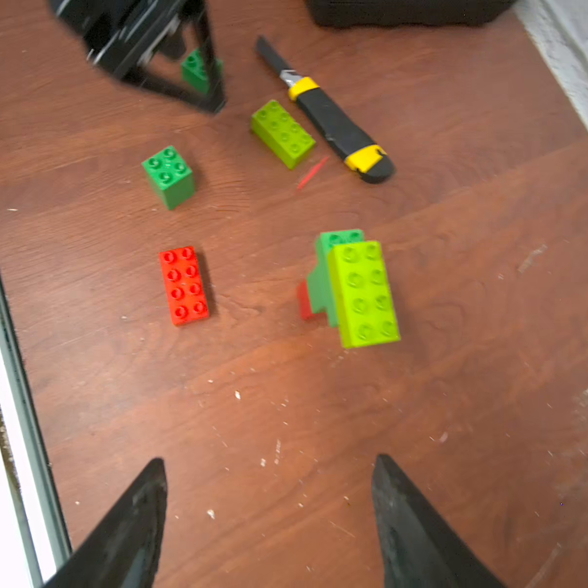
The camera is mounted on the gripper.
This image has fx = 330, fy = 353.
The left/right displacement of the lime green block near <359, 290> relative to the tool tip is 5 cm to the right.
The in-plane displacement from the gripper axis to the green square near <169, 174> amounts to 9 cm to the left and 4 cm up.
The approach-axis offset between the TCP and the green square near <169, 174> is 24 cm.
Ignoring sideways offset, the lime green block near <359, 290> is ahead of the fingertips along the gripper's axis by 13 cm.
